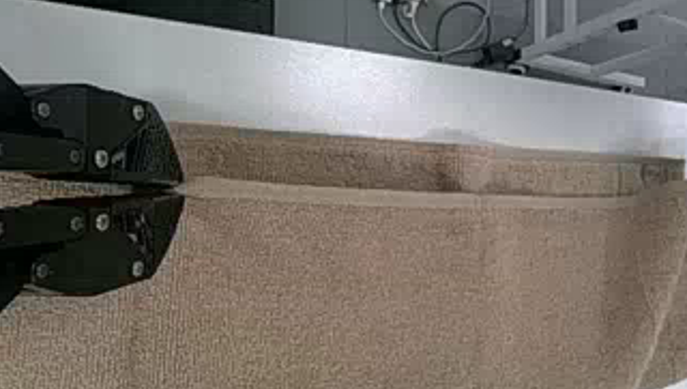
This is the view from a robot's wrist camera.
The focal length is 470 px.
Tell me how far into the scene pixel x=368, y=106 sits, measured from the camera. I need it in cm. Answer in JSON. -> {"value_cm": 27.7}
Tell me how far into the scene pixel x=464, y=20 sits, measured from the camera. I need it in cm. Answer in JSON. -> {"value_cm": 128.7}
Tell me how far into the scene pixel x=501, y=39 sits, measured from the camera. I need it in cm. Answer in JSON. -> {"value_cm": 131.5}
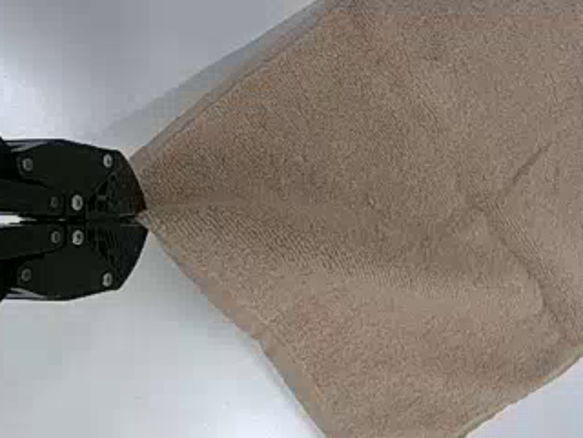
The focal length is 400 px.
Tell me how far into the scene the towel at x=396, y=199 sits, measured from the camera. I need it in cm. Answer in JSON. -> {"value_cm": 28.7}
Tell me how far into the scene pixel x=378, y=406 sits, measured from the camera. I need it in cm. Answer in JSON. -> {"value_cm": 30.5}
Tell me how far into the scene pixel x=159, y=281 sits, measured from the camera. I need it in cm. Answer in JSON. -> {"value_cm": 24.1}
